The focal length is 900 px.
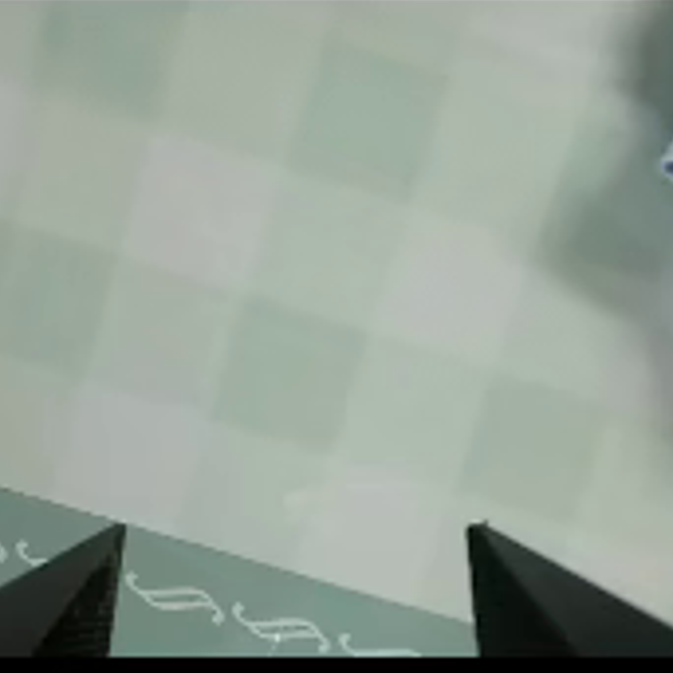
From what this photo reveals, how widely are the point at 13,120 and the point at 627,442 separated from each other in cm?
20.9

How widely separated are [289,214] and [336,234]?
0.015 metres

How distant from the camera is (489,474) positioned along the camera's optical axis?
285mm

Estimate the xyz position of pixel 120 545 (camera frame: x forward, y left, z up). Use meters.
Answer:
(0.184, 0.045, -0.043)

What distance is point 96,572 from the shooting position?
0.546ft

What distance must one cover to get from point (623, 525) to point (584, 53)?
5.69 inches

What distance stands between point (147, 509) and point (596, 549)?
5.64 inches

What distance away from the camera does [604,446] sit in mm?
286

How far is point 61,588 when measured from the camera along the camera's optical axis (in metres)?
0.152

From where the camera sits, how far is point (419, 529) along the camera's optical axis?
0.938 ft

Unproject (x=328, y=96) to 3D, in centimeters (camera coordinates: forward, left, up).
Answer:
(26.5, 0.2, 7.0)

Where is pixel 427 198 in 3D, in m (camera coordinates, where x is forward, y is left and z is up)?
(0.272, -0.027, 0.041)

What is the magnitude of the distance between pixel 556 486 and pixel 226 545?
0.106m

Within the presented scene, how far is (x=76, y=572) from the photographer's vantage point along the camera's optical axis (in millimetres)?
160

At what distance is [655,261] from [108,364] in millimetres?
168

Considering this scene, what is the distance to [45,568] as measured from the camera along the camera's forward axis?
0.161 metres

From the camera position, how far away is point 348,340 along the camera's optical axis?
27.6cm

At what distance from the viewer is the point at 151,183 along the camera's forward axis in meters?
0.265
